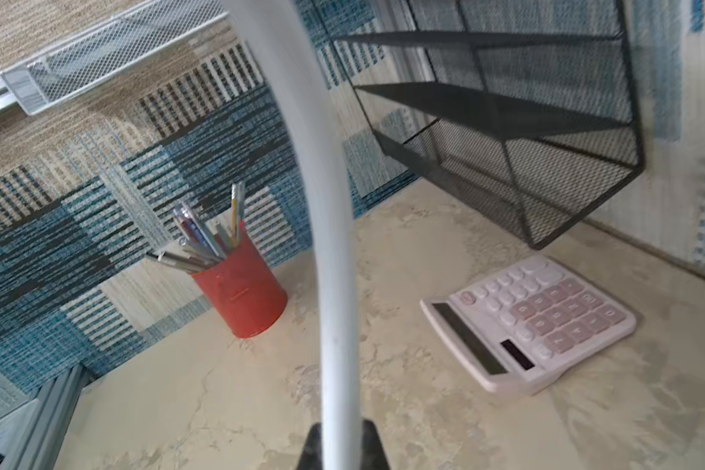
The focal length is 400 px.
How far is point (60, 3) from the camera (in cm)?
52.9
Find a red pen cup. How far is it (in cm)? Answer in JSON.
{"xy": [241, 296], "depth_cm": 52.7}
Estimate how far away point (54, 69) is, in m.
0.495
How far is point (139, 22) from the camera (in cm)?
53.1
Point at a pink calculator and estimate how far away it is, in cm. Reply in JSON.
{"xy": [529, 326], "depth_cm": 35.4}
